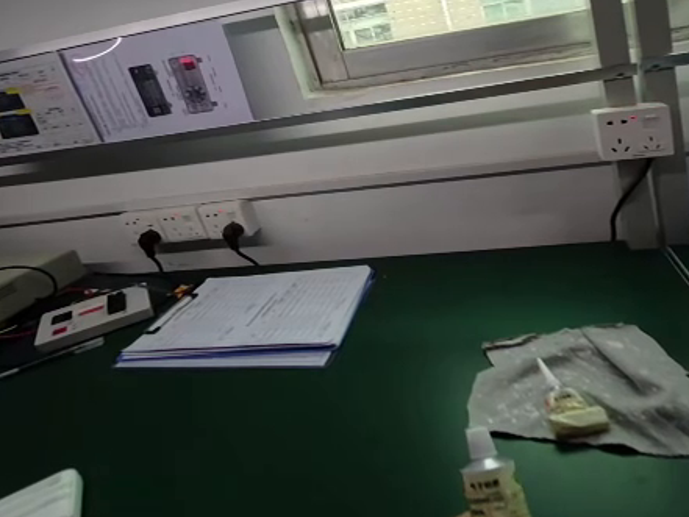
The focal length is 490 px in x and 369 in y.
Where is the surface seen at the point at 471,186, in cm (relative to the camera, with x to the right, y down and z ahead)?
(21.8, -15.5, 81.4)

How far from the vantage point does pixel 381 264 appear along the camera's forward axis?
0.950m

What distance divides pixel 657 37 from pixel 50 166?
106.3 centimetres

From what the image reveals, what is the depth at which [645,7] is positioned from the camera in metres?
0.471

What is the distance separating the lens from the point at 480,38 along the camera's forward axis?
68.0 cm

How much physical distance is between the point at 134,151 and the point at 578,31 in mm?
800

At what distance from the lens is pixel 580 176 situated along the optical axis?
0.754m

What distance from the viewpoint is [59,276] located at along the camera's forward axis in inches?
43.71

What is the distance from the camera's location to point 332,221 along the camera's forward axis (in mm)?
919

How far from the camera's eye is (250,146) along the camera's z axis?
2.685ft

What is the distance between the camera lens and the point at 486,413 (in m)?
0.514

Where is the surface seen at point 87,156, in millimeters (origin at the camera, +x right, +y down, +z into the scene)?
(-462, -244, 914)

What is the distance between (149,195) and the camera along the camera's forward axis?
0.988 metres

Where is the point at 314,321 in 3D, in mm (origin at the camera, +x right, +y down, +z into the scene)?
(-36, 104, 736)
